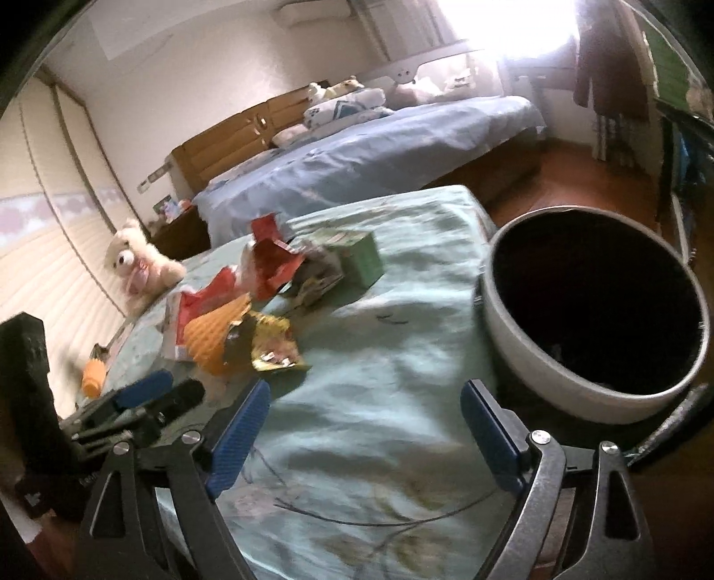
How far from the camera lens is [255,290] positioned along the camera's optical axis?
0.27 m

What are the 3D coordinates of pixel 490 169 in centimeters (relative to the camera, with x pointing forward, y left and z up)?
(104.2, -59.4, 61.5)

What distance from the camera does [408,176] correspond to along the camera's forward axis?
2.525 feet

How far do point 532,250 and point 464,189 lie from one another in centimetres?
18.6

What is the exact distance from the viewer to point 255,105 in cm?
193.9

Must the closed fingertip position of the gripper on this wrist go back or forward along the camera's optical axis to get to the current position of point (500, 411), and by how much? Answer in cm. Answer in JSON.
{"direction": "back", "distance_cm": 4.9}

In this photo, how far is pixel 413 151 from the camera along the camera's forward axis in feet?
2.45

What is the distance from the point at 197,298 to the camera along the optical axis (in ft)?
0.99

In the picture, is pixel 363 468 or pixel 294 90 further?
pixel 294 90

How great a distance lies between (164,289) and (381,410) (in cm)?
60.1

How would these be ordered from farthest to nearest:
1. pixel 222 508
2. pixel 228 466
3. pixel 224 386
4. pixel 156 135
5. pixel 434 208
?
pixel 156 135
pixel 434 208
pixel 224 386
pixel 222 508
pixel 228 466

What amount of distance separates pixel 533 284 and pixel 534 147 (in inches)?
64.84

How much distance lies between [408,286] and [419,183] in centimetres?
68.7

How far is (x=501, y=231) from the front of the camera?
0.20m

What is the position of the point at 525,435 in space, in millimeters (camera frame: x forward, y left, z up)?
(68, -52, -42)

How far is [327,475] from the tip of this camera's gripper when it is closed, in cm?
6.5

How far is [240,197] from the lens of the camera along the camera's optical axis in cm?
58.8

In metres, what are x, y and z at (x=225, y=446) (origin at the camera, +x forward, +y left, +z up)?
(0.067, 0.041, -0.043)

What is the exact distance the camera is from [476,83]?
1267 mm

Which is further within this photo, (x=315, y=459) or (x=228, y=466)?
(x=315, y=459)

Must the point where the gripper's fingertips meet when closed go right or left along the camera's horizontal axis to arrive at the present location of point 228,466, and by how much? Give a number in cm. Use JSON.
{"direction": "left", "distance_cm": 4.2}

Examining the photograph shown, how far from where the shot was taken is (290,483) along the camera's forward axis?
136mm

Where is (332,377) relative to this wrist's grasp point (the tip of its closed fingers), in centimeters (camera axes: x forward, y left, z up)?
(6.2, 2.1, -1.6)

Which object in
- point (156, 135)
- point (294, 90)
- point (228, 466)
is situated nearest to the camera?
point (228, 466)

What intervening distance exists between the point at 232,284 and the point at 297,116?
262.6 cm

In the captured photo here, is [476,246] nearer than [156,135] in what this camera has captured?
Yes

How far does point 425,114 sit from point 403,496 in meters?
1.07
